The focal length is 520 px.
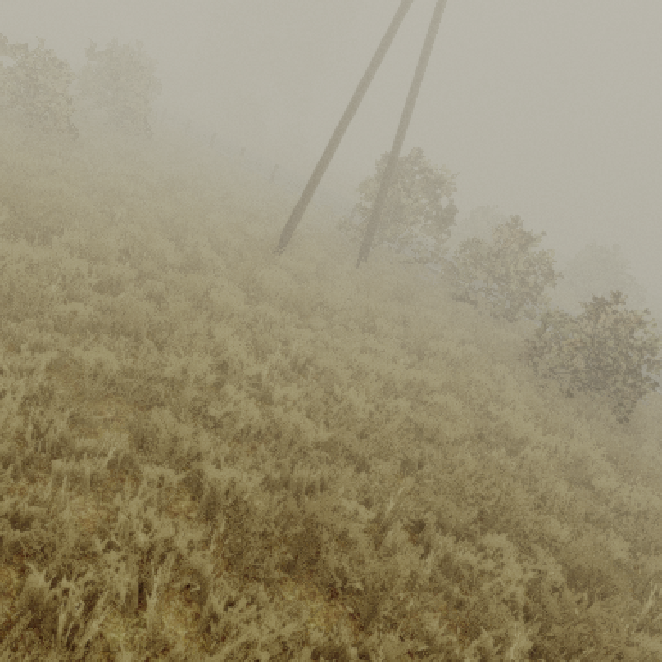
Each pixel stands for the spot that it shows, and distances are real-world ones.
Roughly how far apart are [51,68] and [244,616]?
49.5 ft

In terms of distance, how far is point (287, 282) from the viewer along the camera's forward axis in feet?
35.7

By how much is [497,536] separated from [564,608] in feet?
2.50

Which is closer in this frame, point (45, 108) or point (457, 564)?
point (457, 564)

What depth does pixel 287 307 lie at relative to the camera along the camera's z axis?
9.78 metres

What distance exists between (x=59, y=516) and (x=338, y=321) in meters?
7.07

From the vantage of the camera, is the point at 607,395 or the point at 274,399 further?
the point at 607,395

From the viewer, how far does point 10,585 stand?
140 inches

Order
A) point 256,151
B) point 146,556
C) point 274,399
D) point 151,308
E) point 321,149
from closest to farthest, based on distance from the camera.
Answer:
point 146,556 < point 274,399 < point 151,308 < point 256,151 < point 321,149

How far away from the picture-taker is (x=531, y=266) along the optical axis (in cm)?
1545

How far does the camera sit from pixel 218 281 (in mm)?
8818

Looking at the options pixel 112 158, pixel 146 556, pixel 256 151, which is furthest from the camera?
pixel 256 151

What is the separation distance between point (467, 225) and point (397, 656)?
29.8 m

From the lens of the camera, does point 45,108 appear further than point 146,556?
Yes

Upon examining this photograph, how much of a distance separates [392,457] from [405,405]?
1458mm

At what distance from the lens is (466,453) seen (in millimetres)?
7807

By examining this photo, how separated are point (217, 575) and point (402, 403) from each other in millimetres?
3951

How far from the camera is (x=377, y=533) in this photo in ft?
18.1

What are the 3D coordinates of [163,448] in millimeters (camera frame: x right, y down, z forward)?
(-1500, 1009, 4685)

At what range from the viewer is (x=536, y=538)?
6066 millimetres

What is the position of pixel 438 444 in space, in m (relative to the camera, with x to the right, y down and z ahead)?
(1.44, 1.51, 7.78)

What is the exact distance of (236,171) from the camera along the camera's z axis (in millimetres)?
21177
